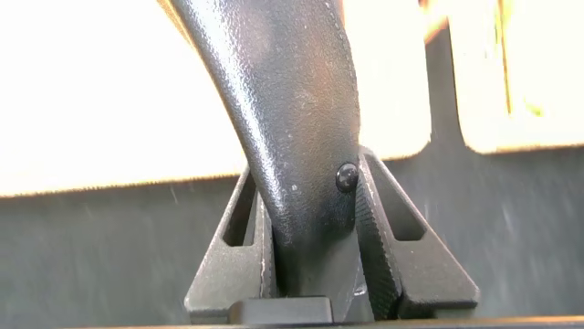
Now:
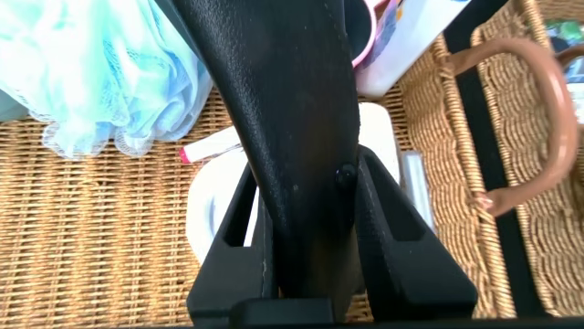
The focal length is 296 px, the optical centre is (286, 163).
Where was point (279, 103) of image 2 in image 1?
on the gripper
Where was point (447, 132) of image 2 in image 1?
out of view
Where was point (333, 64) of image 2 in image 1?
on the gripper
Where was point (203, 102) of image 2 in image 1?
out of view
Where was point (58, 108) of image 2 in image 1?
out of view
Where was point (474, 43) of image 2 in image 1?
out of view
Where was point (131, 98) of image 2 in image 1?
out of view
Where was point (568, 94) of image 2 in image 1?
out of view
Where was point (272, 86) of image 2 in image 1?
on the gripper
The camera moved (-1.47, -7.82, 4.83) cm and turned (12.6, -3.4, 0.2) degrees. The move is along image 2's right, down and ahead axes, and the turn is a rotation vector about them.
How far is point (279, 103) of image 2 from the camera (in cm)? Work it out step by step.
Match in image 1: it moves with the camera, so can't triangulate
Depth ≈ 7.5 cm
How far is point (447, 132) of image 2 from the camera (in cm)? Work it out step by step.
Match in image 1: out of view, so can't triangulate
Depth ≈ 22.5 cm
